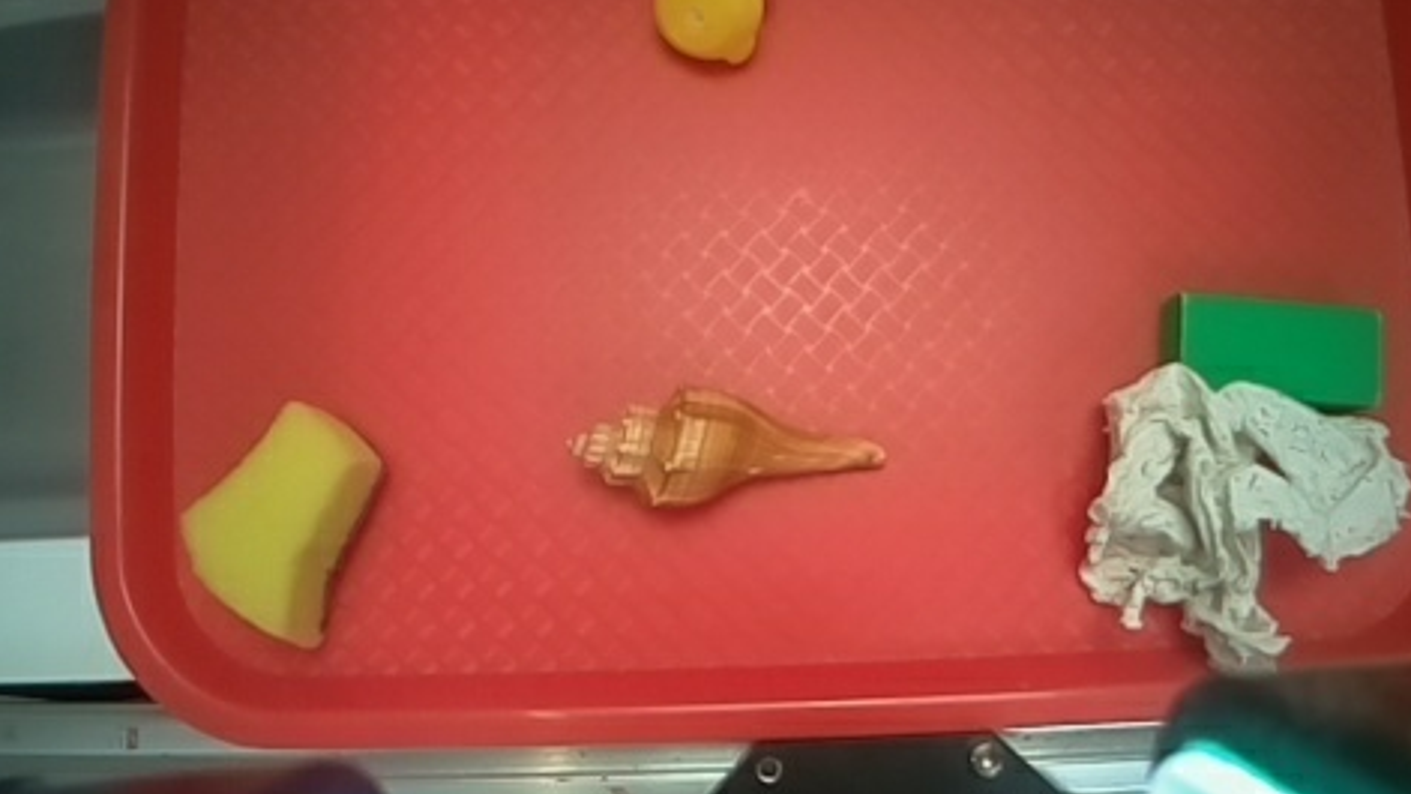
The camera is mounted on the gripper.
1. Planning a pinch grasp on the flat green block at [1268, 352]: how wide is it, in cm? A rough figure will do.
3 centimetres
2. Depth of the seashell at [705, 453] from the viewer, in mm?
270 millimetres
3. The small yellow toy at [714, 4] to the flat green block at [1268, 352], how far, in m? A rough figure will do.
0.19 metres
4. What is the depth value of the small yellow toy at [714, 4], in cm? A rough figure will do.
28 centimetres
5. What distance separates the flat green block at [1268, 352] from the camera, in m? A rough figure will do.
0.28 metres
